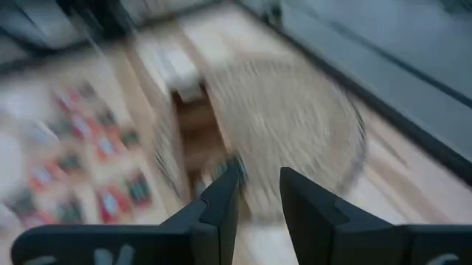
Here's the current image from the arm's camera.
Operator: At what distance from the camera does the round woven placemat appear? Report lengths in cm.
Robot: approx. 44.7 cm
